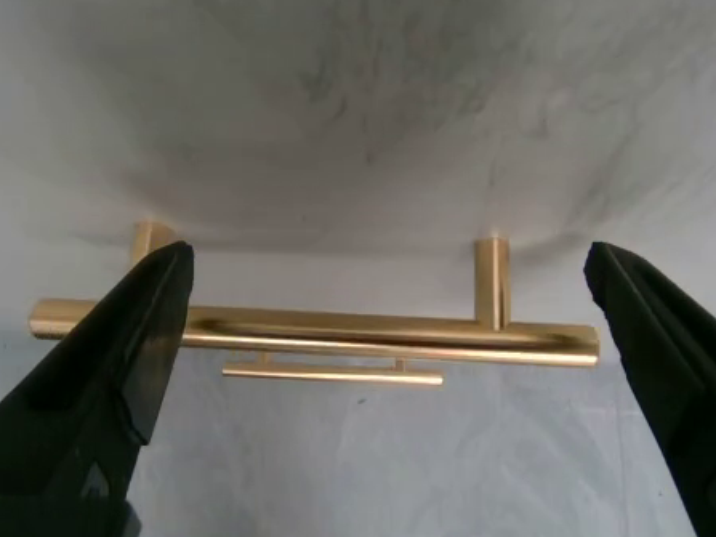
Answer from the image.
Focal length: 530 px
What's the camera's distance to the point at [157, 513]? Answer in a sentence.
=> The image puts the point at [157, 513] at a depth of 51.8 centimeters.
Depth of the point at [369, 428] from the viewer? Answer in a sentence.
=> Looking through the camera, the point at [369, 428] is about 54.1 centimeters away.
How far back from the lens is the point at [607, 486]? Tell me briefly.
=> The depth of the point at [607, 486] is 53.0 centimeters.
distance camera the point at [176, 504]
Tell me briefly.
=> The point at [176, 504] is at a depth of 52.1 centimeters.
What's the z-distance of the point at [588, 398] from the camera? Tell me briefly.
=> The point at [588, 398] is at a depth of 55.4 centimeters.
